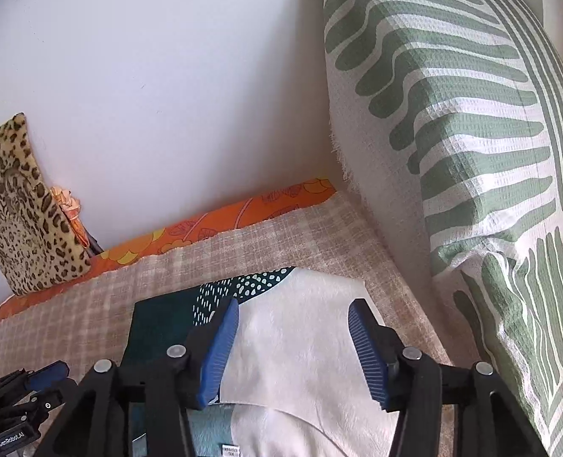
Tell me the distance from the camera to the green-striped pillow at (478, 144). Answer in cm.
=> 22cm
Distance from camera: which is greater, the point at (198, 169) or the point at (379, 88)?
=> the point at (198, 169)
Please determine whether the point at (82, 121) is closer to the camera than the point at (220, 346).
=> no
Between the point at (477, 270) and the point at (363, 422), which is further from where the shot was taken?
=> the point at (477, 270)
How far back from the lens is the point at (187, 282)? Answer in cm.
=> 34cm
